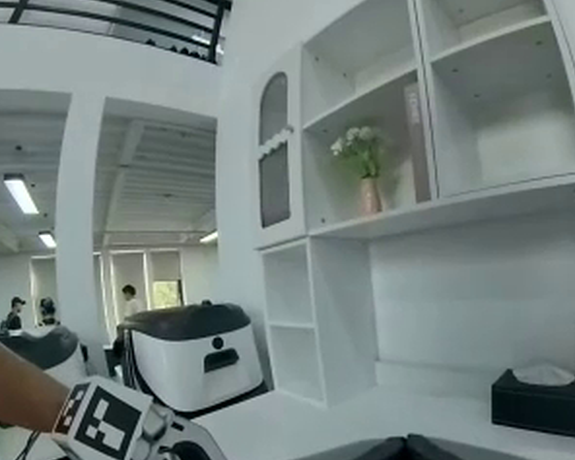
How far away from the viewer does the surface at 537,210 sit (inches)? 20.2
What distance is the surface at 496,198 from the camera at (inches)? 17.4
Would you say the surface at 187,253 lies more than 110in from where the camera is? yep
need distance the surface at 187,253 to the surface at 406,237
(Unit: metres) 5.400
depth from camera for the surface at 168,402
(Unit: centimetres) 109.4
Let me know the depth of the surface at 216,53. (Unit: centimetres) 250.5
